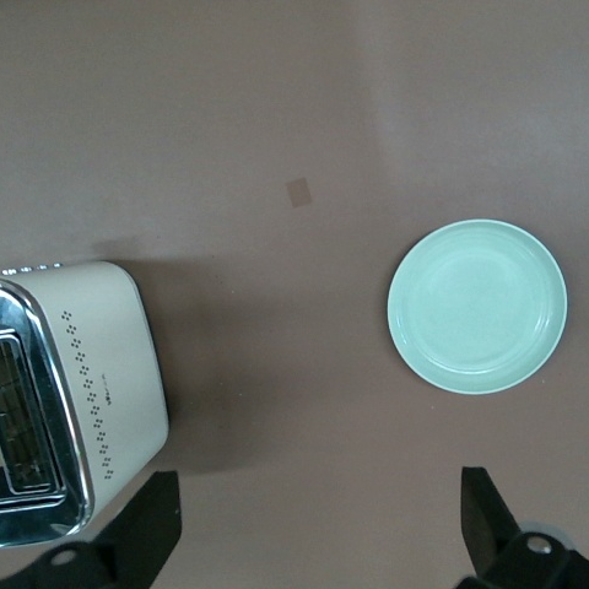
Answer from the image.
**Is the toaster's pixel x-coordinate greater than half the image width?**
no

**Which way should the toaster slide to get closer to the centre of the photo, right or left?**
right

